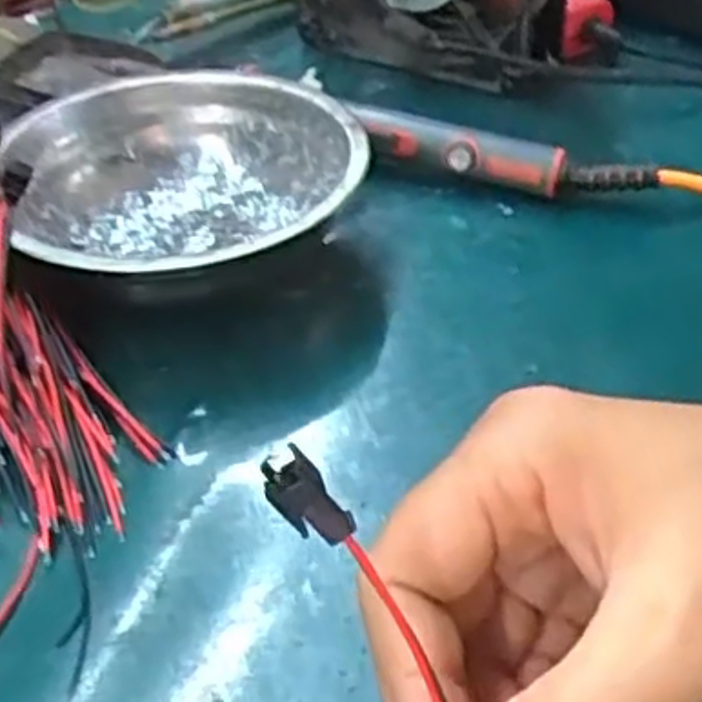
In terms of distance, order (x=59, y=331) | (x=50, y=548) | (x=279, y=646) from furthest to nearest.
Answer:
(x=59, y=331) → (x=50, y=548) → (x=279, y=646)

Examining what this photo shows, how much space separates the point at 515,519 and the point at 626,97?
0.301 m

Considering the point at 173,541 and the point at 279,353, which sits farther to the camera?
the point at 279,353

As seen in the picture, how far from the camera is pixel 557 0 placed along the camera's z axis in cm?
48.0

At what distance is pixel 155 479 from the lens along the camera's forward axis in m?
0.317

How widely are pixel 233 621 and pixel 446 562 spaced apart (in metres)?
0.081

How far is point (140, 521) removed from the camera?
30.4 cm

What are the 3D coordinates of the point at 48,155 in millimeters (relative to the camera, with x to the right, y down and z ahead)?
(-107, -69, 403)

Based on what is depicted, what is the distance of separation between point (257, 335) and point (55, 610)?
0.120 metres

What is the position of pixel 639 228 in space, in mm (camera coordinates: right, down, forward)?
(108, -46, 406)

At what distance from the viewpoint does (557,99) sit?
469 millimetres

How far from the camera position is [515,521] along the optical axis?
213 millimetres

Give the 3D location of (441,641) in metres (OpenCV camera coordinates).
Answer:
(0.018, 0.058, 0.213)

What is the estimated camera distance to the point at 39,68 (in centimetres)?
49.3

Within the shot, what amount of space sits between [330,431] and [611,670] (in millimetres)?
155

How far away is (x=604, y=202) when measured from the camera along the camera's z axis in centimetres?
40.7

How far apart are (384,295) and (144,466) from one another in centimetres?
10.5

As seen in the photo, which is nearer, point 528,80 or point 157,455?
point 157,455

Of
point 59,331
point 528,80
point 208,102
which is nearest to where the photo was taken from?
point 59,331

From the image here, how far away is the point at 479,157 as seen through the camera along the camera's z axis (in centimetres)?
41.3

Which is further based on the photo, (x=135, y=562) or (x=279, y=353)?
(x=279, y=353)

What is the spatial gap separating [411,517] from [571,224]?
8.49 inches

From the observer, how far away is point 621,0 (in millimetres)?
510
